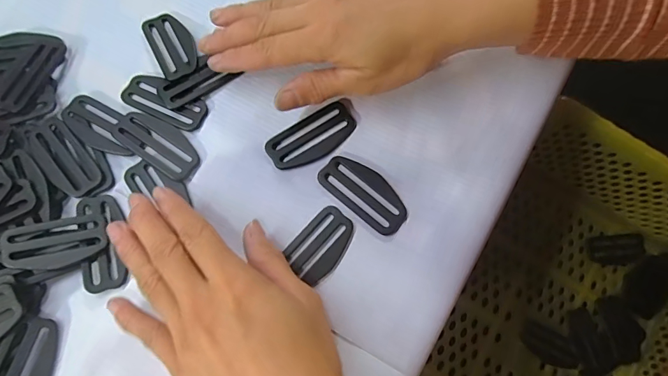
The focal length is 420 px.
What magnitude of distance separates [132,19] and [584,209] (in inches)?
17.27

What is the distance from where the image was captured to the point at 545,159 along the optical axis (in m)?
0.402

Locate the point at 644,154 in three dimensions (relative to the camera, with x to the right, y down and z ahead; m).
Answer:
(0.256, -0.028, 0.343)

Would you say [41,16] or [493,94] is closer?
[493,94]

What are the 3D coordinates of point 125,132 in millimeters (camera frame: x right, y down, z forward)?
(-137, -37, 273)

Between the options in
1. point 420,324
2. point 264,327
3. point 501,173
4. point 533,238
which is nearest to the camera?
point 264,327

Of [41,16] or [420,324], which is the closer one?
[420,324]

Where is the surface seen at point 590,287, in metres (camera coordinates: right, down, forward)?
(0.251, 0.098, 0.406)

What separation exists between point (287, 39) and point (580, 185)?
0.330m

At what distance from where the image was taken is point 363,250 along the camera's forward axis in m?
0.253

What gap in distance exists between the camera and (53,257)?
248 mm

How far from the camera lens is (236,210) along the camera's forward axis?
10.39 inches

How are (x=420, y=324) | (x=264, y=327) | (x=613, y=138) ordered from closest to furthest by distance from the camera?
(x=264, y=327) < (x=420, y=324) < (x=613, y=138)

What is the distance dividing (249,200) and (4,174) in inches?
5.81

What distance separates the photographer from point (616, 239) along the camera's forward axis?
415 mm

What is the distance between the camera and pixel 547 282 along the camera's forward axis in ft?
1.316

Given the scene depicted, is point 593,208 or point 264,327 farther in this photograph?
point 593,208

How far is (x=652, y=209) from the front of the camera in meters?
0.387

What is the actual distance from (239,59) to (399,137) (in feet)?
0.371

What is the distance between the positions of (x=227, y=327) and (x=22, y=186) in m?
0.172

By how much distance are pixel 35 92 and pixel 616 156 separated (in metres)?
0.450

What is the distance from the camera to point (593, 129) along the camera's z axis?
0.346 meters

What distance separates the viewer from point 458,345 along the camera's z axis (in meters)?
0.376
